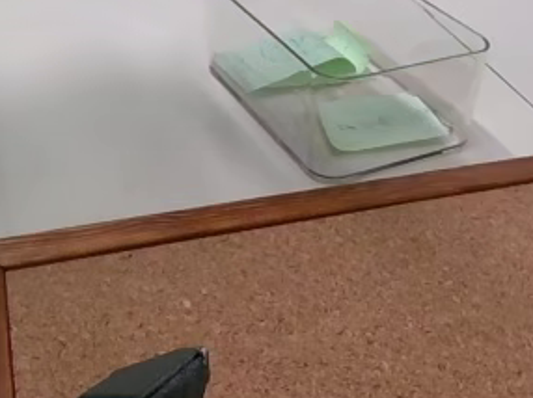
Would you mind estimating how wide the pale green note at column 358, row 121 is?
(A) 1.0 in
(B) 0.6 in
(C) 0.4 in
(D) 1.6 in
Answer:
A
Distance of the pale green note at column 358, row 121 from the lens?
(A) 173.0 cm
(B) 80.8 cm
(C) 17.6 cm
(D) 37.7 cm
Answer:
D
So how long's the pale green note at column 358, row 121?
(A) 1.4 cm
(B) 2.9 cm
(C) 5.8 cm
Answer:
C
